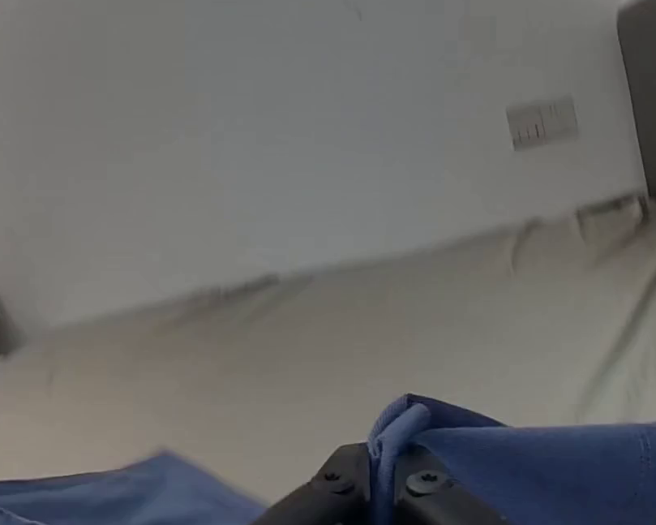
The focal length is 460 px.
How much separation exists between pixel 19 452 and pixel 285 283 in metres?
0.75

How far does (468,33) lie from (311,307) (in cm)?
75.3

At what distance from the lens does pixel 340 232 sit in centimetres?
121.4

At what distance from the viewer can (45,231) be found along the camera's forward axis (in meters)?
1.41

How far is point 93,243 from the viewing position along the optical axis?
137.8 centimetres

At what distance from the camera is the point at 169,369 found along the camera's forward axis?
34.09 inches

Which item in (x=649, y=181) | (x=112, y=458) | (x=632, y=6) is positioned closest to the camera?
(x=112, y=458)

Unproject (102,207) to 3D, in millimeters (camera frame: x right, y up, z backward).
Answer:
(-705, 165, -1333)

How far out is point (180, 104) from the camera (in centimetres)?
119.1

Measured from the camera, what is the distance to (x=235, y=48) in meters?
1.12

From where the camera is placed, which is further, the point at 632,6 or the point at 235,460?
the point at 632,6

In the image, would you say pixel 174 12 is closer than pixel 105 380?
No

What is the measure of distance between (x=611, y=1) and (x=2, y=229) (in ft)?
6.81

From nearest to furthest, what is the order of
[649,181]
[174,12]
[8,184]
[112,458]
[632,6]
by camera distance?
[112,458], [632,6], [649,181], [174,12], [8,184]

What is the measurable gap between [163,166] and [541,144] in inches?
40.39

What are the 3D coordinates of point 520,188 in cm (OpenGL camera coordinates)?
(48.5, 18.8, -109.0)

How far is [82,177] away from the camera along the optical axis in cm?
131.7

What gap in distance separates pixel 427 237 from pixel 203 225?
0.62 meters

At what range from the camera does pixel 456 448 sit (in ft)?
0.38

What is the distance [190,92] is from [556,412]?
1.15 metres

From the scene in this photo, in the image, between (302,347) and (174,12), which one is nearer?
(302,347)

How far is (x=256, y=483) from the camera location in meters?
0.47

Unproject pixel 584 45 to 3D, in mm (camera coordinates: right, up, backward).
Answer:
(628, 548, -947)
